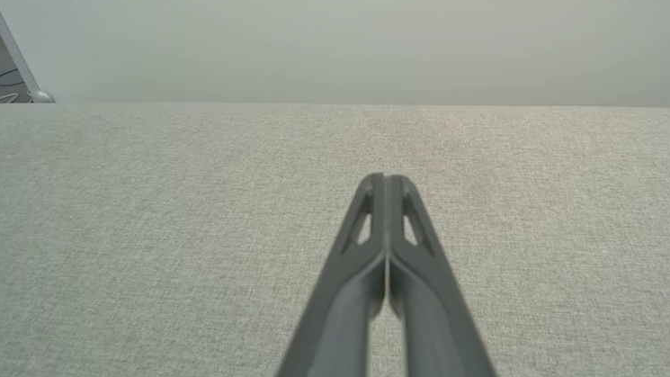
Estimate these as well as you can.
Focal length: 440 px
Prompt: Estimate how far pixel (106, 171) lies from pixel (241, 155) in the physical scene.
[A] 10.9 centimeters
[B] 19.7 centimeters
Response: A

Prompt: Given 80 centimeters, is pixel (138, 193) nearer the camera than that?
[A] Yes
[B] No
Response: A

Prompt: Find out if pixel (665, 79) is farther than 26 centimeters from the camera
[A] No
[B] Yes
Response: B

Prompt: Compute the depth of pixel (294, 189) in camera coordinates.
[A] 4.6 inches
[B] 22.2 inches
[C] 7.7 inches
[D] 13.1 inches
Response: D

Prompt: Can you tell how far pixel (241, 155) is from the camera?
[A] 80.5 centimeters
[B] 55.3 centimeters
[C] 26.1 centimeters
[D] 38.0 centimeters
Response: D

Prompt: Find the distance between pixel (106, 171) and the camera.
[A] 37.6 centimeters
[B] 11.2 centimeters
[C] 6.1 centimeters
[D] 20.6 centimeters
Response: A

